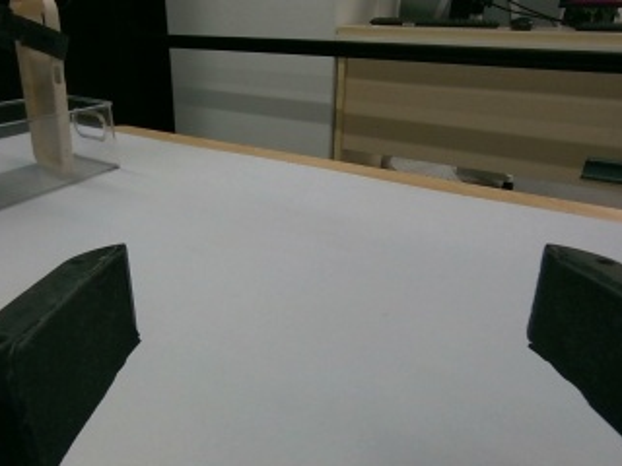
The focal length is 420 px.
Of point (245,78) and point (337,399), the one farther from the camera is point (245,78).
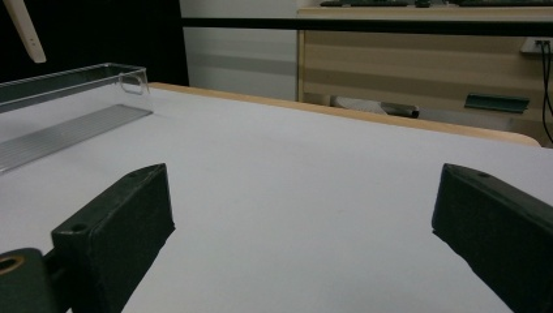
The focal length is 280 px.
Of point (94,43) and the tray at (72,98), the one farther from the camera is point (94,43).
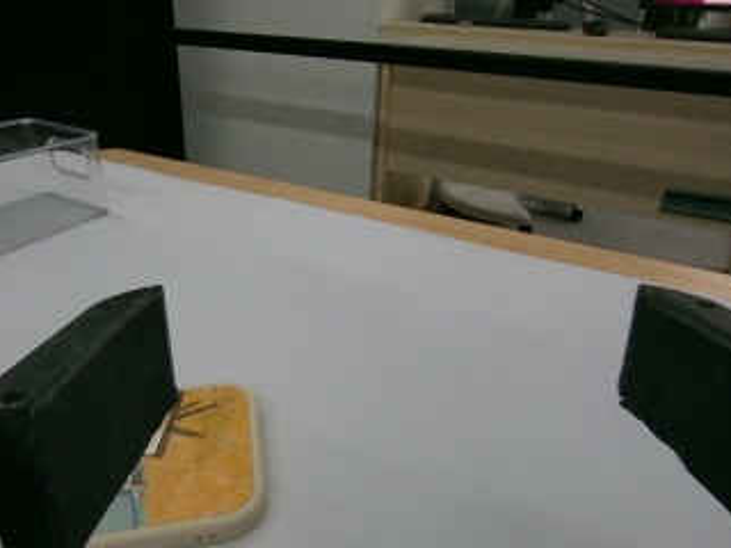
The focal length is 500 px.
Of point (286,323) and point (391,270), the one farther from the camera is point (391,270).
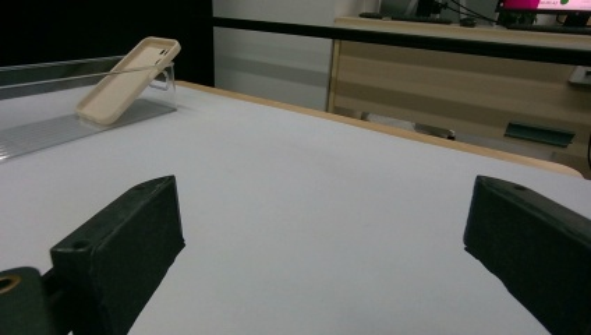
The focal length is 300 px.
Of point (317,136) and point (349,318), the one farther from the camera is point (317,136).
